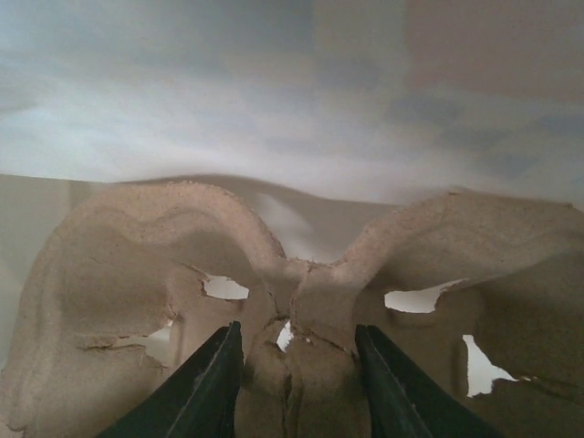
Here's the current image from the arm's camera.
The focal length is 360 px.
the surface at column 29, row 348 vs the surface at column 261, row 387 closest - The surface at column 261, row 387.
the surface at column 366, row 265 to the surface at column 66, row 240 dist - 0.097 meters.
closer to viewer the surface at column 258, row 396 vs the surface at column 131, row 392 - The surface at column 258, row 396.
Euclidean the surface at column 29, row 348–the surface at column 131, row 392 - 0.038 meters.
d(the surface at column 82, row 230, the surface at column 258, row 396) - 0.080 meters.
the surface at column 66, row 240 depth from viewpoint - 0.117 meters.
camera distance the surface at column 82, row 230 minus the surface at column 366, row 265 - 0.027 meters.
